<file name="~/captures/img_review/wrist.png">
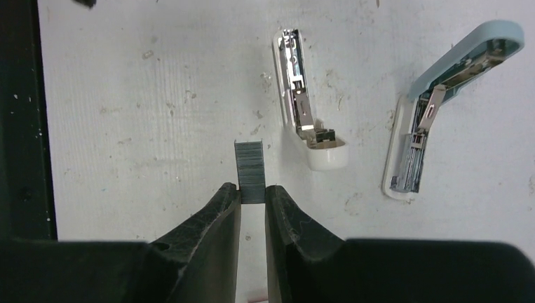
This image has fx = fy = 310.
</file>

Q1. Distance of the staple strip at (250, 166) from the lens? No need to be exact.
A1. About 0.14 meters

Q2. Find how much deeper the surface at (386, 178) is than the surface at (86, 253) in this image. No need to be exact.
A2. About 0.27 meters

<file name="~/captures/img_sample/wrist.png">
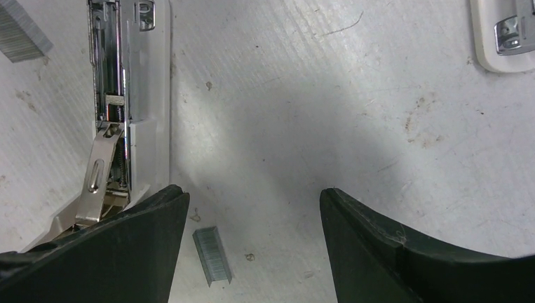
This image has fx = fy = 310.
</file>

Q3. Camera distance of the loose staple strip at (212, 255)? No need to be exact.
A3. About 0.17 meters

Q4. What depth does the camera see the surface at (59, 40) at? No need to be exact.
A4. About 0.15 meters

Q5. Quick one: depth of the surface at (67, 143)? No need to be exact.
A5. About 0.17 meters

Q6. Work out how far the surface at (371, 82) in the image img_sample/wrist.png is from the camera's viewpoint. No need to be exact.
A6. About 0.14 meters

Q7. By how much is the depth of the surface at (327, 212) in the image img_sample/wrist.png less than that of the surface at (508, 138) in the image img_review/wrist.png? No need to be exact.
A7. 0.18 meters

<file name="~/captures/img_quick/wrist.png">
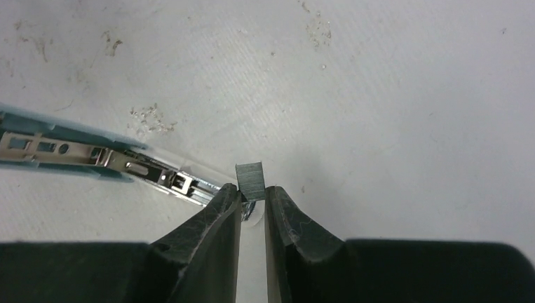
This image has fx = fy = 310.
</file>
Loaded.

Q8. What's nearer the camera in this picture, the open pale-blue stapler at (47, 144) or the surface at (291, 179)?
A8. The open pale-blue stapler at (47, 144)

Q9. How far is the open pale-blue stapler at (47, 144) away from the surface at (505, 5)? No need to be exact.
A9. About 0.31 meters

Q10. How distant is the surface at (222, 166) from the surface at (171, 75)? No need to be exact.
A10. About 0.08 meters

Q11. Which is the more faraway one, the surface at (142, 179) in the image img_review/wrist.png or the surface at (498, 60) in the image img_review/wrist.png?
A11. The surface at (142, 179) in the image img_review/wrist.png

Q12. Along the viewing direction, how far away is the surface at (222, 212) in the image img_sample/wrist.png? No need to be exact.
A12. About 0.16 meters

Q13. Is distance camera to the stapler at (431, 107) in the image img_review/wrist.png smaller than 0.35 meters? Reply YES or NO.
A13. YES

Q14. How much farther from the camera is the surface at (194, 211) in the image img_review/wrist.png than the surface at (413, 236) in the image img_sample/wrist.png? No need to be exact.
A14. 0.22 meters

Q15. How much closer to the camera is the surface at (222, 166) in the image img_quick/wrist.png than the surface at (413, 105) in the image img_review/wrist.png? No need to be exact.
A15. 0.06 meters

